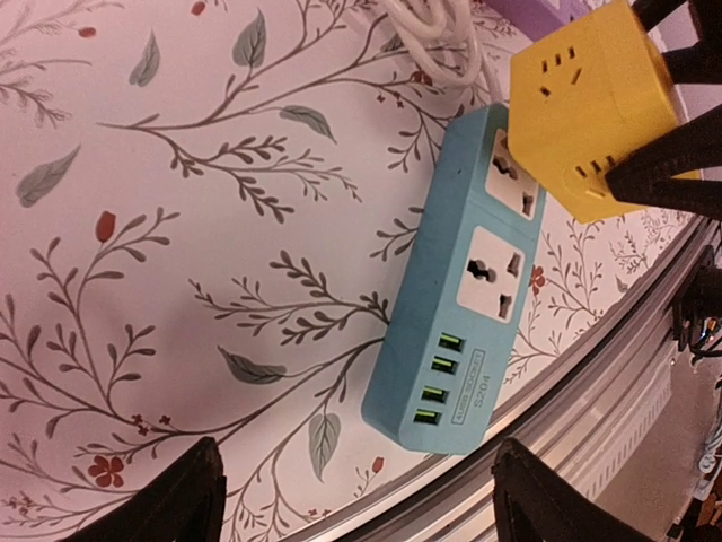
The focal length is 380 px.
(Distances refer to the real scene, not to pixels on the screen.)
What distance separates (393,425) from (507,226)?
0.096 metres

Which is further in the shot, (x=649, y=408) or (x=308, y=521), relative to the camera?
(x=649, y=408)

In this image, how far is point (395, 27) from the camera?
157mm

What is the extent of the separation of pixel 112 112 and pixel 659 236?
0.438 metres

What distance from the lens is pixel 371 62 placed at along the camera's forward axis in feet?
0.547

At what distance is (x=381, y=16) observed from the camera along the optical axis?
170 mm

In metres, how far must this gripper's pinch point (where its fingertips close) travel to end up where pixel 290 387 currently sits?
0.063

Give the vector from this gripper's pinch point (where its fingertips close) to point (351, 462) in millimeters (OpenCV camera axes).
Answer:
(-3, 38, 68)

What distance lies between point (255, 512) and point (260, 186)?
0.139 metres

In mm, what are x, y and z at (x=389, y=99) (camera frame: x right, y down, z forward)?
(15, -78, 171)

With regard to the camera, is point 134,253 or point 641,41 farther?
point 134,253

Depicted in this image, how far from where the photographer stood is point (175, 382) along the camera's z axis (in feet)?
0.427

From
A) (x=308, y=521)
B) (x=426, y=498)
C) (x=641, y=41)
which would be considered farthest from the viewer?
(x=426, y=498)

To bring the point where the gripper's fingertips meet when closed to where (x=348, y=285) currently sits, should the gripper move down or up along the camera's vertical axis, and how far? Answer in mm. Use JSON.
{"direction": "up", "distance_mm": 44}

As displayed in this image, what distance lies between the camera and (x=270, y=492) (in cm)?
14.4

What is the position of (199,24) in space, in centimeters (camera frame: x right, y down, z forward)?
(-6.7, -10.2, 13.2)

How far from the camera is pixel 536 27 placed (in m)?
0.208

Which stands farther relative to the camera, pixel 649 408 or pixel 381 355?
pixel 649 408

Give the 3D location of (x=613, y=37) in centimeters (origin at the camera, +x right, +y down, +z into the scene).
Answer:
(8.6, -7.7, 9.4)

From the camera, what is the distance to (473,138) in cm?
16.1

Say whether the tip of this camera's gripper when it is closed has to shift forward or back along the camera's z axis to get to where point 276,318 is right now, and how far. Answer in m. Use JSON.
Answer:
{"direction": "forward", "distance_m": 0.055}

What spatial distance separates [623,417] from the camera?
0.268m

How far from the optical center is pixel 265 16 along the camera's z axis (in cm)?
14.5

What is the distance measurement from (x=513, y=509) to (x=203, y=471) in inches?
3.08

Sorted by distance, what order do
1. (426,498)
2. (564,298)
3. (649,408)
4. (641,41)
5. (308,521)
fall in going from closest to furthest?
(641,41), (308,521), (426,498), (564,298), (649,408)

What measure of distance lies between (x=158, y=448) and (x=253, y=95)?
14.7 centimetres

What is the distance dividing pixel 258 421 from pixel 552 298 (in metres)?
0.183
